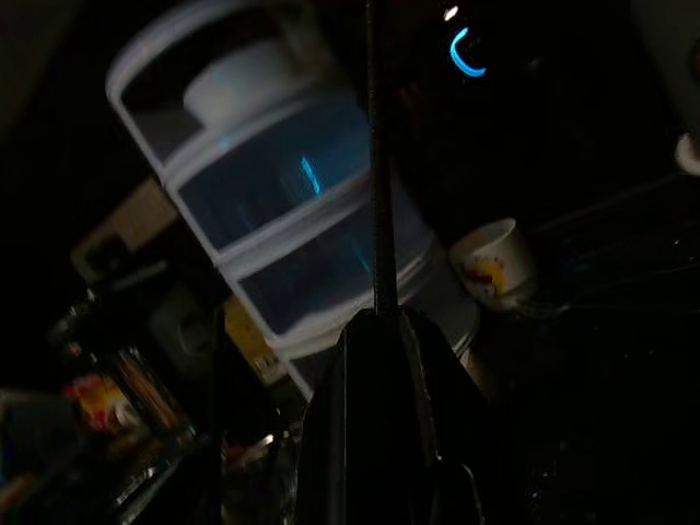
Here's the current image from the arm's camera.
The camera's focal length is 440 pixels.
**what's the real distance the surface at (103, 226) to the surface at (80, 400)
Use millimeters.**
about 345 mm

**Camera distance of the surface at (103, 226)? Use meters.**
about 0.849 m

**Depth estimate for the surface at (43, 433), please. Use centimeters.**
about 82.6 cm

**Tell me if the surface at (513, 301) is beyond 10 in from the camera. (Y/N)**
Y

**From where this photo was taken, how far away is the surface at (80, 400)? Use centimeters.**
about 86.5 cm

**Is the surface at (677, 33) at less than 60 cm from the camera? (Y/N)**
Y

